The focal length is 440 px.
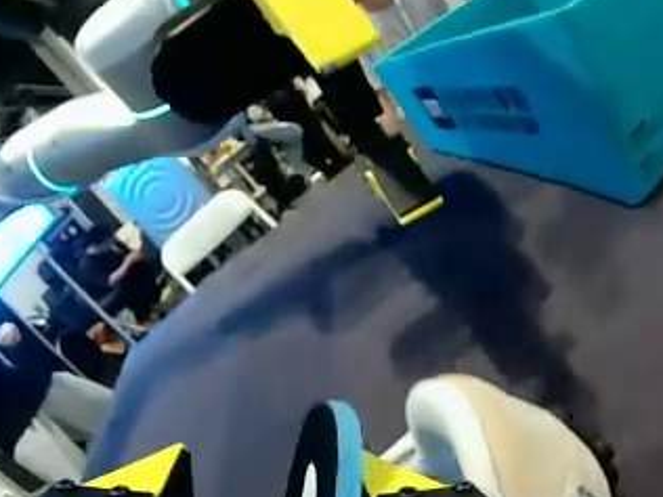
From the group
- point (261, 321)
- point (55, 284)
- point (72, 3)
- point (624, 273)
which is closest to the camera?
point (624, 273)

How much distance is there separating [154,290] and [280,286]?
3470 mm

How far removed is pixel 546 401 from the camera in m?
0.199

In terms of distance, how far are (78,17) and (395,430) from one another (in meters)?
6.758

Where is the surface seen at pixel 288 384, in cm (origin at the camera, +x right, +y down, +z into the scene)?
(-3.6, 11.8, 36.9)

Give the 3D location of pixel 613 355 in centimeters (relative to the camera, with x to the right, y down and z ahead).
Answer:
(14.8, 5.0, 19.0)

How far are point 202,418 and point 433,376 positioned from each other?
0.261 m

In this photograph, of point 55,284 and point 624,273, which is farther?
point 55,284

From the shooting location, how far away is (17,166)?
0.421 m

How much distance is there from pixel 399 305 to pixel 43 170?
407 millimetres

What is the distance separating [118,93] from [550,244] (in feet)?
1.198

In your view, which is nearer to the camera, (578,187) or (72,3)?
(578,187)

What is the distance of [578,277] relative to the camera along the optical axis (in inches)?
9.79

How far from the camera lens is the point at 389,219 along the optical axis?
0.506 m

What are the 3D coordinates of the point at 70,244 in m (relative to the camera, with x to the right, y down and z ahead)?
(-2.274, -0.074, 3.397)

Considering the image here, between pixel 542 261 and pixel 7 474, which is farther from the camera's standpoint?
pixel 7 474

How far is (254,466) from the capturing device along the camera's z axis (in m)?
0.300

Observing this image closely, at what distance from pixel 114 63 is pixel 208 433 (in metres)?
0.344

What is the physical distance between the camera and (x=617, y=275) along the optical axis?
0.226 metres

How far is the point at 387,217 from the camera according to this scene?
0.513m

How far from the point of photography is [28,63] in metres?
4.837

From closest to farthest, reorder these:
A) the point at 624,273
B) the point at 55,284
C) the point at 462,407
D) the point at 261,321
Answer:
the point at 462,407, the point at 624,273, the point at 261,321, the point at 55,284

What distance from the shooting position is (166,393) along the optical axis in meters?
0.530
